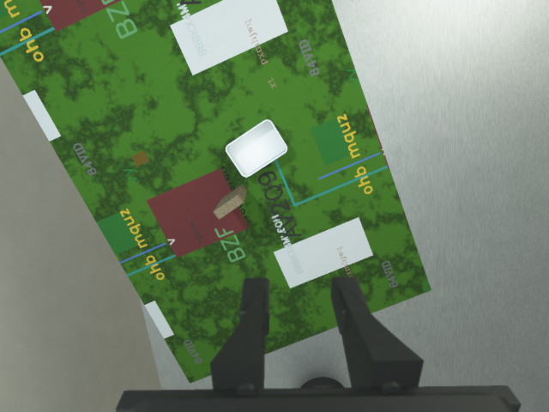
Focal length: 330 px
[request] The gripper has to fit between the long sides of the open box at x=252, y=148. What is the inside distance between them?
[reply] 5 centimetres.
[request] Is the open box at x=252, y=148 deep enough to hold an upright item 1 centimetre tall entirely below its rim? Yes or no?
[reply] Yes.
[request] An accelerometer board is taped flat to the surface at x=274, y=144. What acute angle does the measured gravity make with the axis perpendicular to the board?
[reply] 0°.
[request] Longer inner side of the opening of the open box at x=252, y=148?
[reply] 7 centimetres.
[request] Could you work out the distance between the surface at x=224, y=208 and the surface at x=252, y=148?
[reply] 11 centimetres.
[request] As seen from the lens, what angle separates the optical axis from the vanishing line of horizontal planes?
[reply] 76°.
